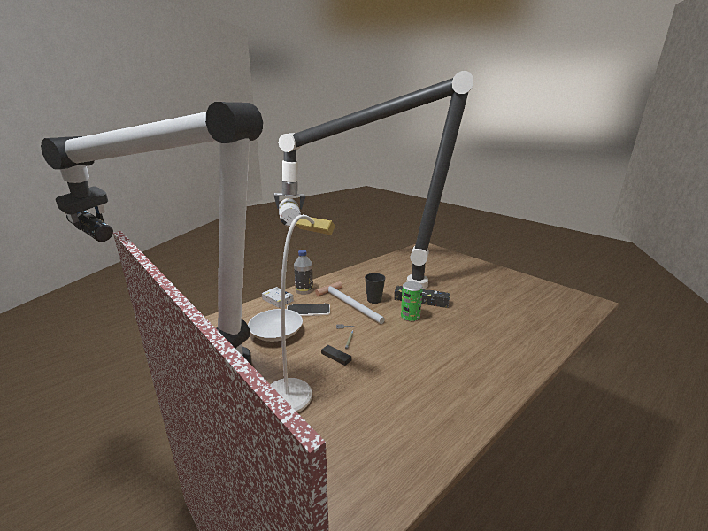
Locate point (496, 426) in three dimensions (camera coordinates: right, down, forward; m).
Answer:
(0.320, 0.362, 0.820)

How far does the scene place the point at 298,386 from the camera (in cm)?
91.0

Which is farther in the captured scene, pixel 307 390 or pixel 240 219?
pixel 307 390

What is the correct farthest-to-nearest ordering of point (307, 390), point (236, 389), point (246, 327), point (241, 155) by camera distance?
point (246, 327) > point (307, 390) > point (241, 155) > point (236, 389)

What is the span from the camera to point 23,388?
6.624ft

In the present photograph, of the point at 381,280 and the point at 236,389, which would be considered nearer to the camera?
the point at 236,389

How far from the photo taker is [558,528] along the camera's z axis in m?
1.356

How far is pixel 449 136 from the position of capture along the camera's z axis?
121.0 centimetres

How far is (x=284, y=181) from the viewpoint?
1436 millimetres

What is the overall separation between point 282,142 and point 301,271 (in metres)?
0.487

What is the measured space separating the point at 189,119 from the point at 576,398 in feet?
7.267

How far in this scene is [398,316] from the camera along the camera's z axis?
125.4 cm

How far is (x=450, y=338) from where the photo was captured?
1134mm

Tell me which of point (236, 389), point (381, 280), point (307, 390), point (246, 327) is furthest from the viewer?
point (381, 280)

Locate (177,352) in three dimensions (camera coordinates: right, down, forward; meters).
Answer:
(-0.362, 0.179, 0.748)

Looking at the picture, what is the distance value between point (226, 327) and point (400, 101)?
89.8 cm

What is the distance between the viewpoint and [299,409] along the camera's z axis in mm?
847

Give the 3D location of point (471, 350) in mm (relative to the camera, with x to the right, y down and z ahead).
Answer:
(348, 251, 1080)

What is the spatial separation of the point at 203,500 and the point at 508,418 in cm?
85.6

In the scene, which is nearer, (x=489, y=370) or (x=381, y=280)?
(x=489, y=370)

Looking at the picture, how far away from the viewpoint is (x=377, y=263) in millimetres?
1687

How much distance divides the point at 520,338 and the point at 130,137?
3.867 feet

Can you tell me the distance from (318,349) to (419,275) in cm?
54.3
